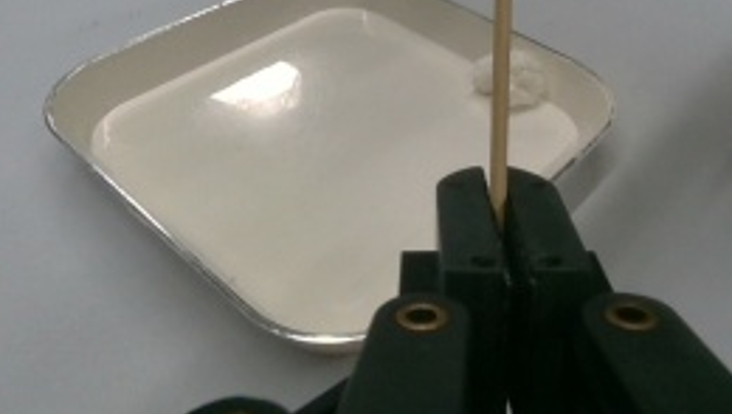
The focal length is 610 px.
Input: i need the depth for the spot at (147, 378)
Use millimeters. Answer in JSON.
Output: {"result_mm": 157}
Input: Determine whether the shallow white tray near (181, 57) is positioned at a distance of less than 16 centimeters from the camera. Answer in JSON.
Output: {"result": false}
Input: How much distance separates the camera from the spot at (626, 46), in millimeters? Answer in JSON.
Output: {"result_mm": 262}
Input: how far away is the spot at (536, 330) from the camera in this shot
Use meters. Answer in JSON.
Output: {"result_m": 0.08}
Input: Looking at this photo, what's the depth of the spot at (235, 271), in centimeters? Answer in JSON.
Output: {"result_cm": 18}
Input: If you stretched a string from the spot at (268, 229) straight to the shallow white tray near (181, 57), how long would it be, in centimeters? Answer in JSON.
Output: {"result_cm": 9}
